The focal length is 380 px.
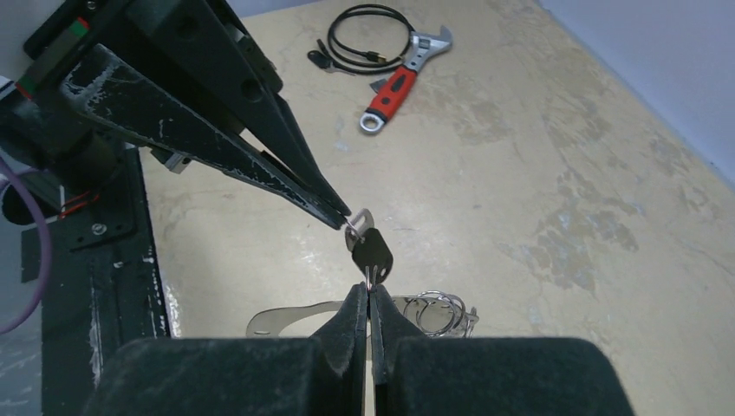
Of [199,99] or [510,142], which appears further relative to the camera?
[510,142]

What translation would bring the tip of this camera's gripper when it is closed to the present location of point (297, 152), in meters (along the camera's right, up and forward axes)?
(-0.033, 0.054, 0.021)

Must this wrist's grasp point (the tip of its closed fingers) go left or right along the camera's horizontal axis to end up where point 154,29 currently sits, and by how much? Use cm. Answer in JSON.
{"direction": "left", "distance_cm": 6.7}

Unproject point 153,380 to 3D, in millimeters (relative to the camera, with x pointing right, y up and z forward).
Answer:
(-19, -14, 32)

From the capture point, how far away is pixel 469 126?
53.1cm

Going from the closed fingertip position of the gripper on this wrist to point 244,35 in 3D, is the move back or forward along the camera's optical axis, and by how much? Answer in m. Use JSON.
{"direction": "forward", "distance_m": 0.020}

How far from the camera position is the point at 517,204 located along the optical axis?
0.47 meters

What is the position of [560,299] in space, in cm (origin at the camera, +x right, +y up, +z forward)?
(20.5, -9.5, 41.2)

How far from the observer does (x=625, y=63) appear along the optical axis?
0.61 meters

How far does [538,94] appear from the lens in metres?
0.57

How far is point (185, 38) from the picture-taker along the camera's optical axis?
125 mm

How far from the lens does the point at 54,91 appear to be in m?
0.12

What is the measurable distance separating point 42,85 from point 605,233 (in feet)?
1.70

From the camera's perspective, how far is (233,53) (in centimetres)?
13.7

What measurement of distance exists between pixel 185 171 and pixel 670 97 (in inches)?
27.67

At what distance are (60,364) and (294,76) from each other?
448 millimetres

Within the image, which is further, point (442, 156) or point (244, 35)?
point (442, 156)

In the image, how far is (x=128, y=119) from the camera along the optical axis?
0.13 meters

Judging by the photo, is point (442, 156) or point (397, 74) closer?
point (442, 156)

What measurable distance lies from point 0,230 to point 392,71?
1.752 feet

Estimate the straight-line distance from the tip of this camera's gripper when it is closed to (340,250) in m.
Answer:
0.29

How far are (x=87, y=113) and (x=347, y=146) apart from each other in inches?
15.60

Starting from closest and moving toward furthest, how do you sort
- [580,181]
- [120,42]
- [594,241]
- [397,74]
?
1. [120,42]
2. [594,241]
3. [580,181]
4. [397,74]

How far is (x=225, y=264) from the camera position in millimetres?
418

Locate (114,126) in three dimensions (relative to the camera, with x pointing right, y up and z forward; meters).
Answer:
(-0.087, 0.029, 0.125)

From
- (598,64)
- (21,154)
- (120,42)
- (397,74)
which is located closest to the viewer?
(120,42)

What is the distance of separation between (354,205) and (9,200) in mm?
392
